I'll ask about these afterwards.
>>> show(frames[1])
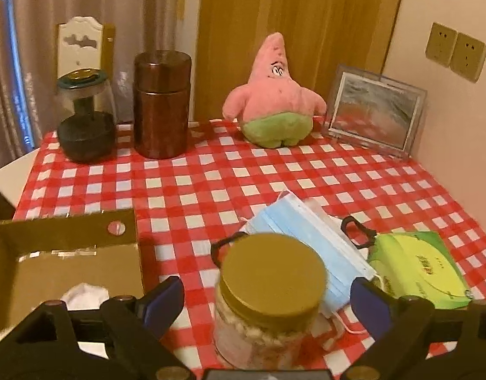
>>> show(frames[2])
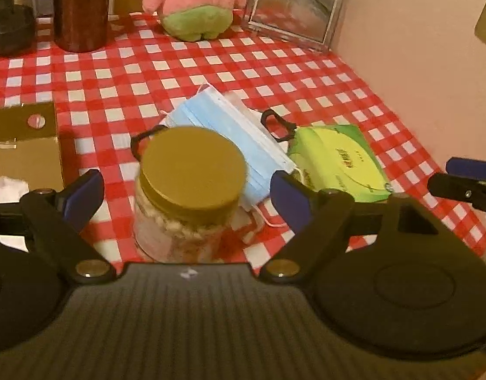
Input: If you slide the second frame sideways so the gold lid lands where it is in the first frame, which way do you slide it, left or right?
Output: right
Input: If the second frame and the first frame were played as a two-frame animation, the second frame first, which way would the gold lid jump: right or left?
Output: right
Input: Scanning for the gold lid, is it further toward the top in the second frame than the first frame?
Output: yes
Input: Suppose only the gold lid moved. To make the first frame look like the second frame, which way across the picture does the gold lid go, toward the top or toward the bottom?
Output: toward the top
